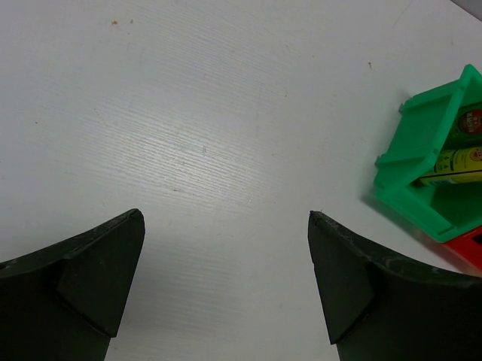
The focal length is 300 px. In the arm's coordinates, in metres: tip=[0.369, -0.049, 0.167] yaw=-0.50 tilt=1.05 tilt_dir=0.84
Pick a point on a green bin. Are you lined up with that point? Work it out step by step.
Green bin: at (446, 212)
Where the gripper would land, going straight down: (174, 217)
Offset right in the image ≈ 0.348 m
Offset up in the image ≈ 0.005 m
Image right, in the arm's axes = (cos(yaw), sin(yaw)) = (cos(-0.50), sin(-0.50)) = (0.878, -0.479)
Image up, in the arm's axes = (-sin(yaw), cos(yaw)) = (0.479, 0.878)
Move = offset right · image right + offset up · image up = 0.348 · (0.878, -0.479) + 0.005 · (0.479, 0.878) = (0.308, -0.162) m
Goal = tip + move = (0.369, -0.049) + (0.308, -0.162) = (0.677, -0.211) m
Length of the move = √(0.308² + (-0.162)²) = 0.348 m
Lined up (within 0.02 m)? 0.348 ≥ 0.02, so no
